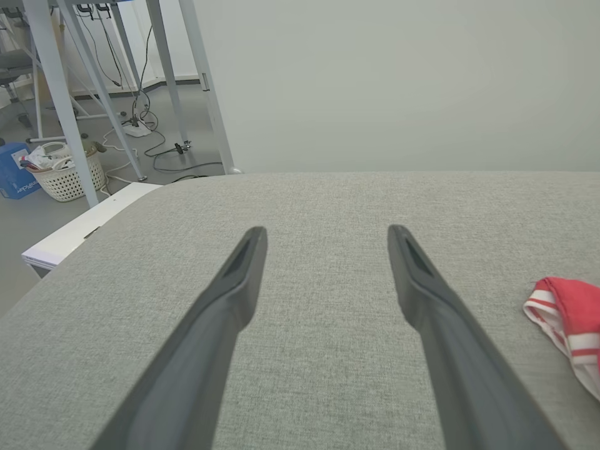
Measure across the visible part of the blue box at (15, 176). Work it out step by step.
Real size ≈ 22.8 cm
Edge pixels: (0, 146), (25, 196)
Size in pixels = sqrt((25 - 0)^2 + (196 - 146)^2) = 56 px
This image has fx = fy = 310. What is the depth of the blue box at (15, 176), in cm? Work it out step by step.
Distance from the camera = focal length * real size / size in pixels = 310 * 22.8 / 56 = 126.2 cm
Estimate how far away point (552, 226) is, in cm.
28.0
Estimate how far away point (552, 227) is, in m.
0.278
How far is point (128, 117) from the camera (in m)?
2.073
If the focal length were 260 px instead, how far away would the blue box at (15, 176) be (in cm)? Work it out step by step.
Distance from the camera = focal length * real size / size in pixels = 260 * 22.8 / 56 = 105.9 cm
